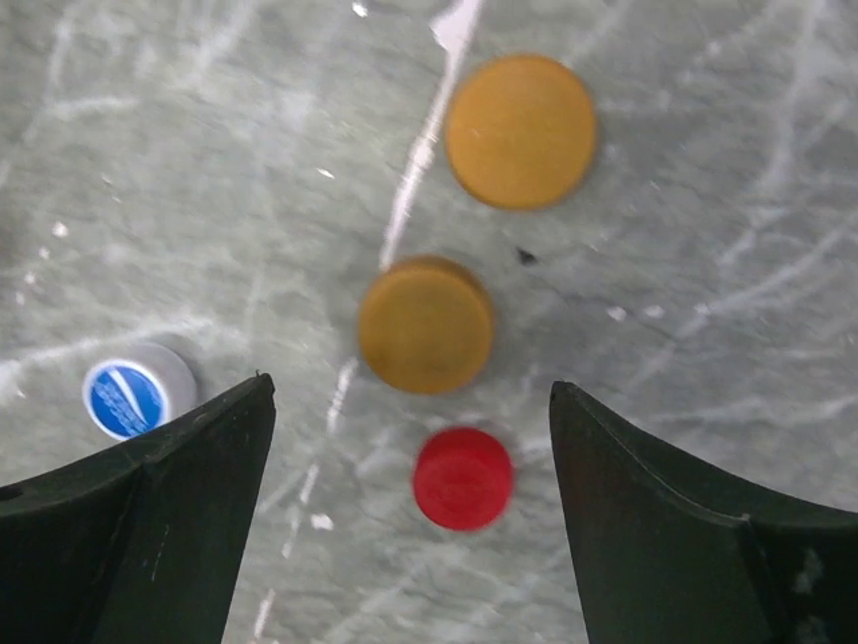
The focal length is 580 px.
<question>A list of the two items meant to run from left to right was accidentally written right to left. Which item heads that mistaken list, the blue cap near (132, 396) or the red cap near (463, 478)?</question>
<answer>the red cap</answer>
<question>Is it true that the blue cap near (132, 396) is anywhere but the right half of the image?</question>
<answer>yes</answer>
